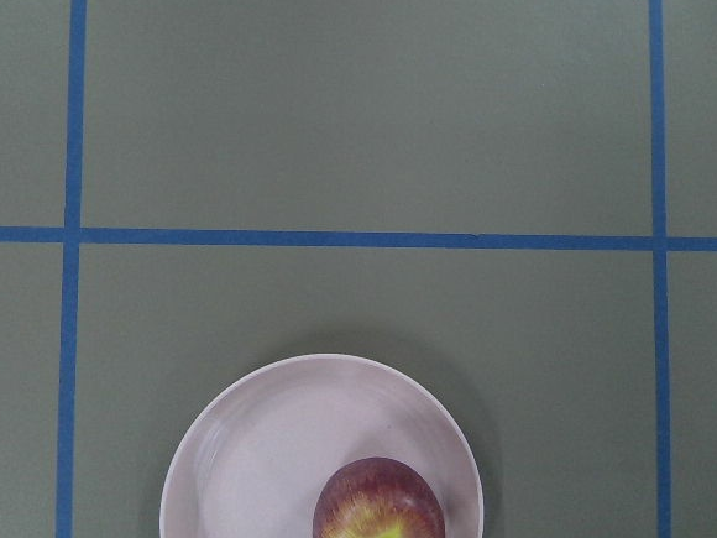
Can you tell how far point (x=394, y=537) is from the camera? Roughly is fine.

Around 31 centimeters.

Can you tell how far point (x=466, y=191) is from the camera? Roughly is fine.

Around 40 centimeters.

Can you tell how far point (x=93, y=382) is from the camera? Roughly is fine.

Around 37 centimeters.

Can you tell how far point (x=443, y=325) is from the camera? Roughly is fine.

Around 39 centimeters.

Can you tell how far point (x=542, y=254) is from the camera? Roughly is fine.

Around 40 centimeters.

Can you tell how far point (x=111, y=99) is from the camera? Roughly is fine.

Around 38 centimeters.

